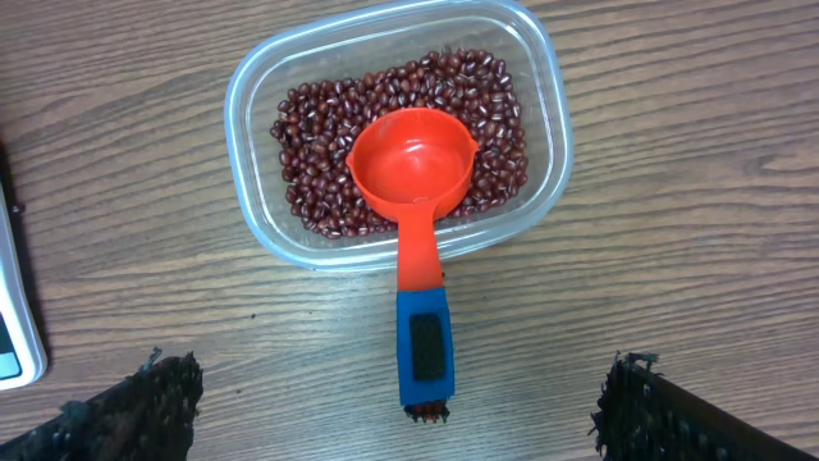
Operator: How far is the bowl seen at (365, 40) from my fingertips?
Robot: 16.5 centimeters, roughly.
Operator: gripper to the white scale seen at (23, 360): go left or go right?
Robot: Looks like left.
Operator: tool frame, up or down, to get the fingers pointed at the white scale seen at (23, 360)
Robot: It's down in the gripper's frame.
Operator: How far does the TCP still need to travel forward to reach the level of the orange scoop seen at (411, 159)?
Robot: 16.0 centimeters or so.
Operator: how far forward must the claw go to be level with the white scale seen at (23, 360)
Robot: Looks like 13.1 centimeters.
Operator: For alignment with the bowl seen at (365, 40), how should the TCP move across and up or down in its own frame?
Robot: You'd move 2.1 centimeters left and 7.1 centimeters up.
